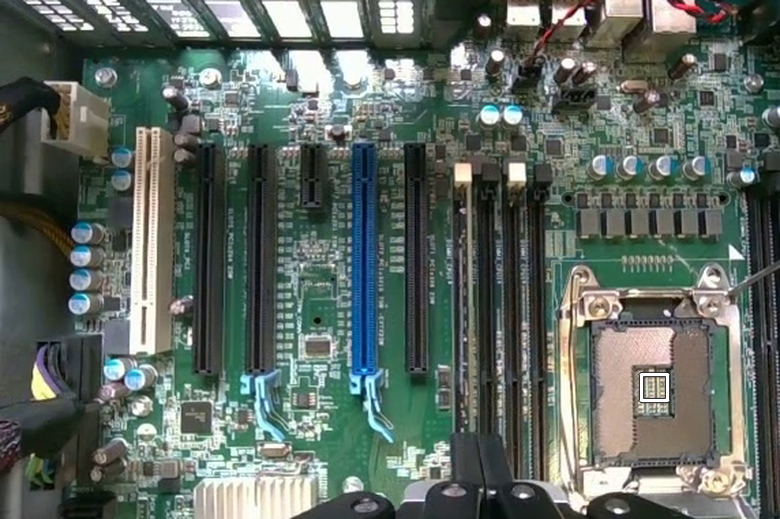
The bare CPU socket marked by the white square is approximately 5 cm in width.
